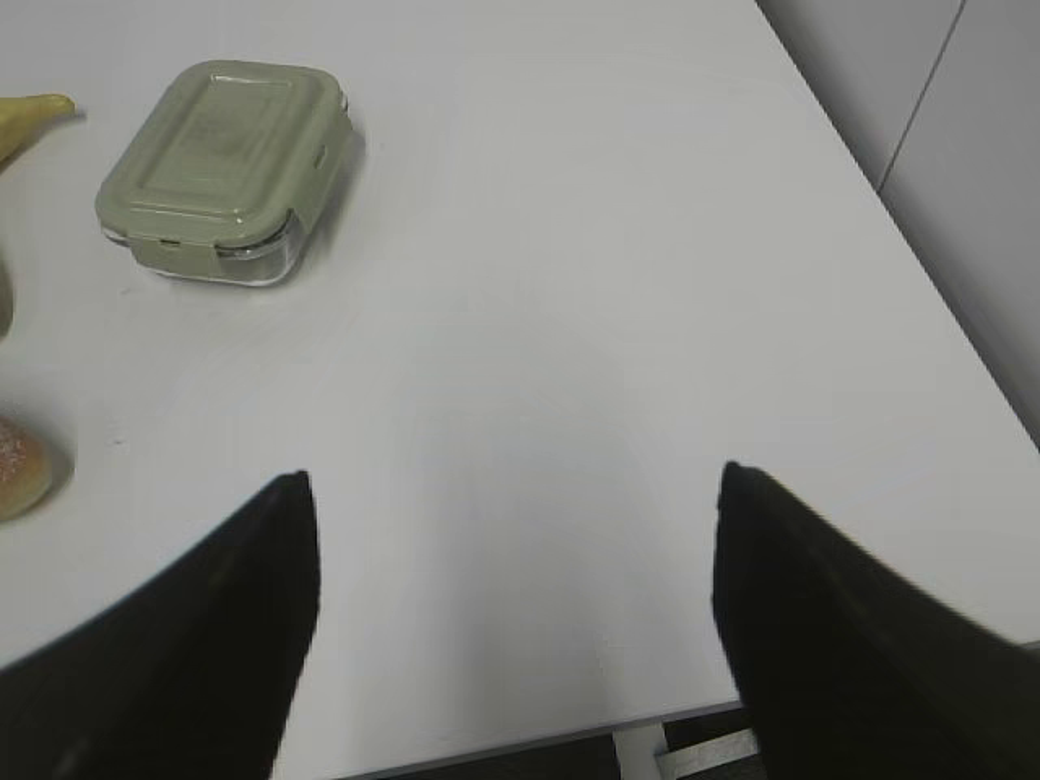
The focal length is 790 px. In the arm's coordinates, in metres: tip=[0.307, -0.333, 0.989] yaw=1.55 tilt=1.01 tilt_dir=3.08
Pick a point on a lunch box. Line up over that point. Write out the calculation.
Lunch box: pixel (228, 168)
Going straight down, the gripper lands at: (470, 746)
Gap right in the image ~ -0.130 m
Gap up in the image ~ 0.264 m
Image right, in the arm's axes = (cos(yaw), sin(yaw)) = (cos(1.55), sin(1.55)) = (0.021, 1.000)
Image up, in the arm's axes = (-sin(yaw), cos(yaw)) = (-1.000, 0.021)
Move = gap right * image right + gap up * image up = -0.130 * (0.021, 1.000) + 0.264 * (-1.000, 0.021) = (-0.267, -0.124) m
New position = tip + move = (0.307, -0.333) + (-0.267, -0.124) = (0.040, -0.457) m
Distance to move = sqrt((-0.267)**2 + (-0.124)**2) = 0.294 m
Already lined up (within 0.02 m)? 0.294 >= 0.02, so no
